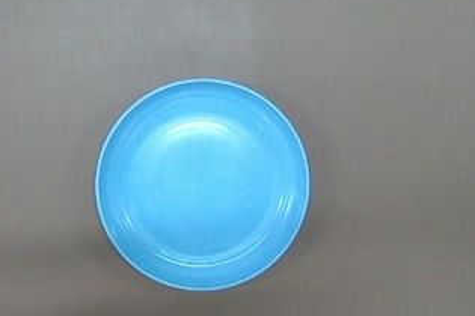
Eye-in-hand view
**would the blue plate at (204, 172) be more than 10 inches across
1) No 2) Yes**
1

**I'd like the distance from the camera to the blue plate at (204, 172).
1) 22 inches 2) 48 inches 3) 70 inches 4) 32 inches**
1

